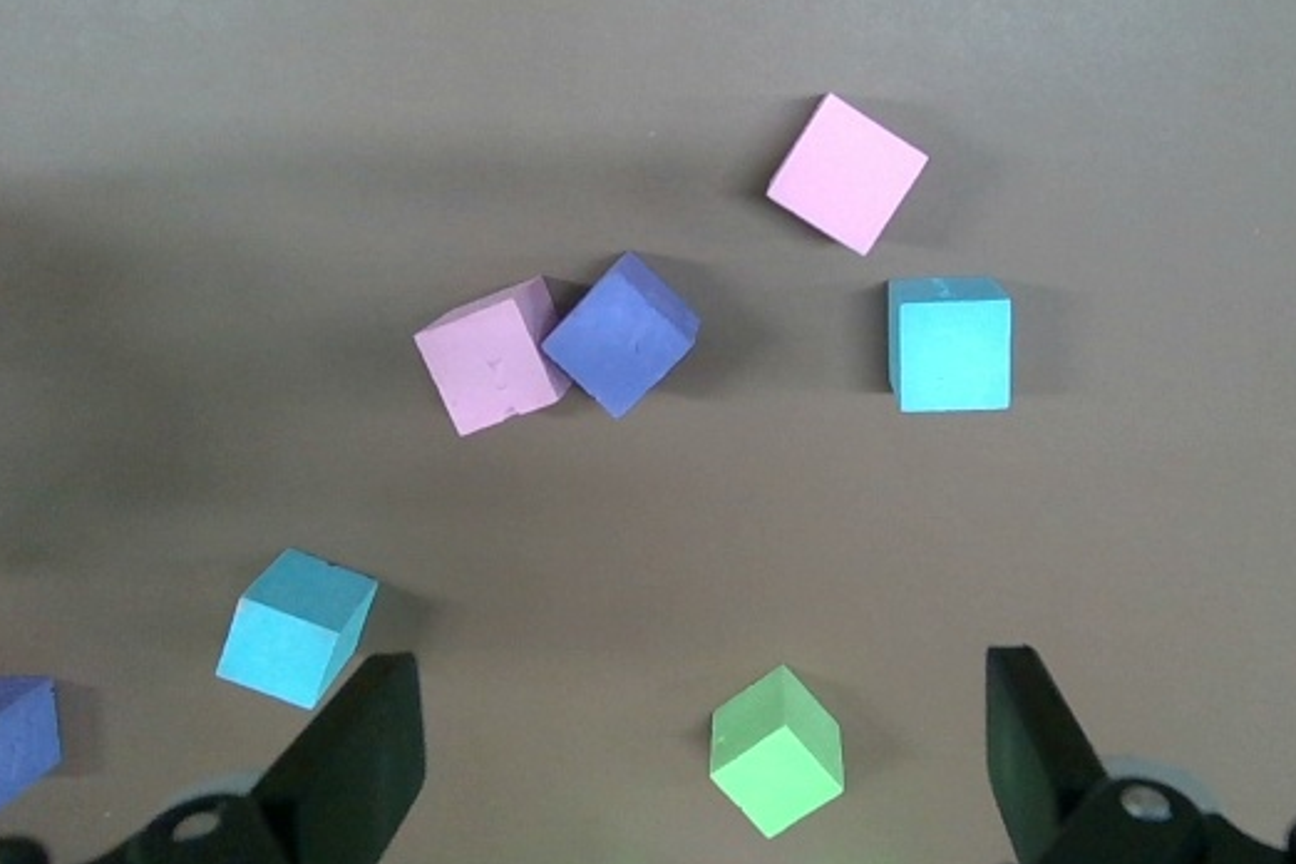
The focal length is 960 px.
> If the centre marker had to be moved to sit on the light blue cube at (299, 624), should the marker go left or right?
Left.
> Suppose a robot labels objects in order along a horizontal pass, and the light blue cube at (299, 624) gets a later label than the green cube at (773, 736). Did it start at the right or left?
Right.
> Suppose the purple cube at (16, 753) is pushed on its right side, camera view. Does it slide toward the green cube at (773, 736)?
No.
